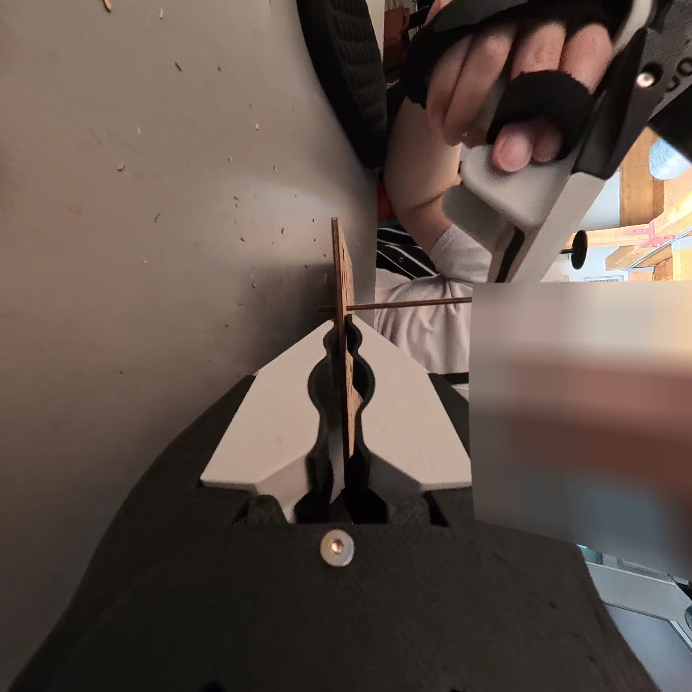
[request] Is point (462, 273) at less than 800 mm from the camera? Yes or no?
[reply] Yes.
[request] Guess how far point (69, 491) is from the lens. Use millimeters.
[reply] 89
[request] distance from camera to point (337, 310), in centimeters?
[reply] 12.8
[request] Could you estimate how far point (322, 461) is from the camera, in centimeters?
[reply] 7.6
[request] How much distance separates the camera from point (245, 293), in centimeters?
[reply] 15.9
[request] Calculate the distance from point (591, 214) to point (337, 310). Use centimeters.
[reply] 572.3
